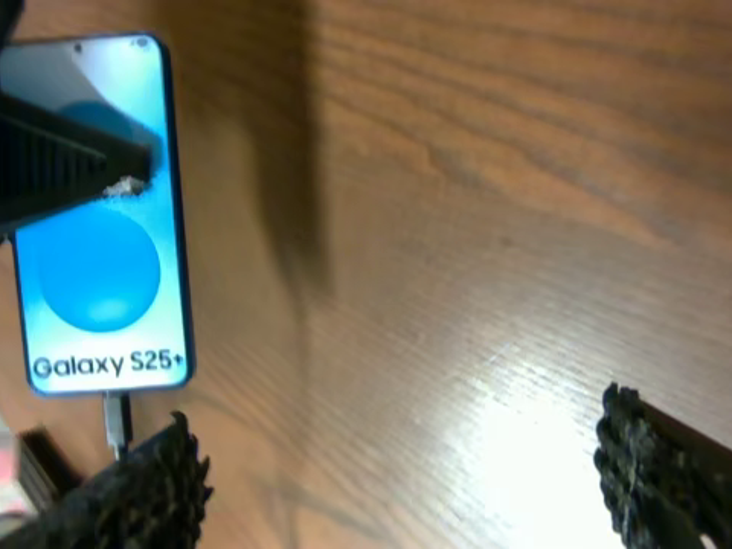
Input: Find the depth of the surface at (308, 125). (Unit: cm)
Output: 26.3 centimeters
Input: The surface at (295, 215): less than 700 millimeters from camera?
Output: yes
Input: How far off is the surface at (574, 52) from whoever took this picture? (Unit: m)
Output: 0.177 meters
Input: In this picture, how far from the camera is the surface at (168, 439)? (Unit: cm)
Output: 9.2 centimeters
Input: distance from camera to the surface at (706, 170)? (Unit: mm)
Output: 155 millimeters
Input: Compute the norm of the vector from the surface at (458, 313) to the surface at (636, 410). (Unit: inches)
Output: 5.1 inches
